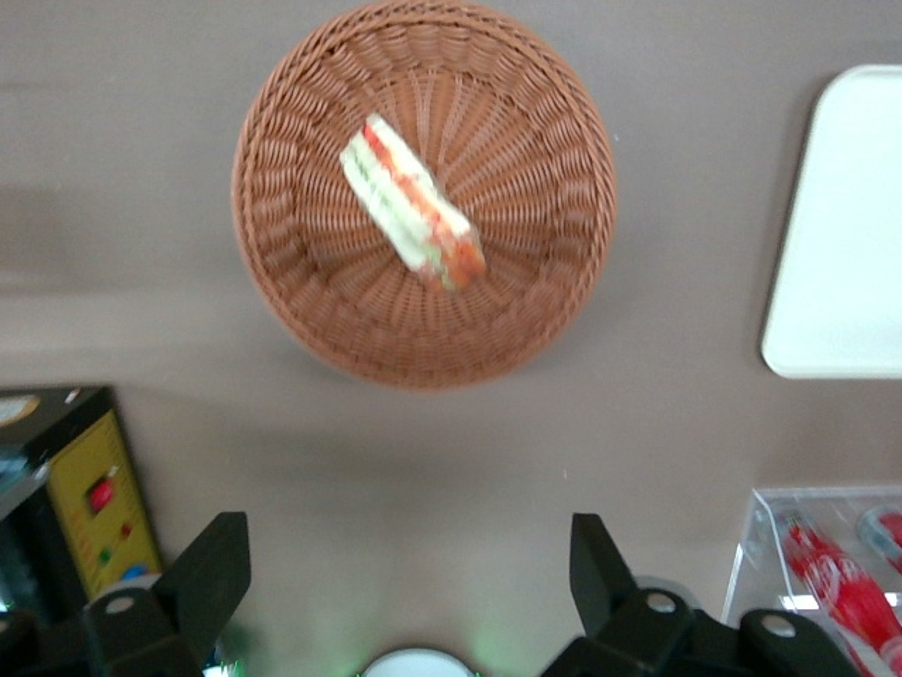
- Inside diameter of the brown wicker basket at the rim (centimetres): 27.7 centimetres
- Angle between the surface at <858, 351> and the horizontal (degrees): 1°
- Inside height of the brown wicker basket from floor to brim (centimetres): 4.6 centimetres
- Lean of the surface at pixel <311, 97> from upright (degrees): 34°
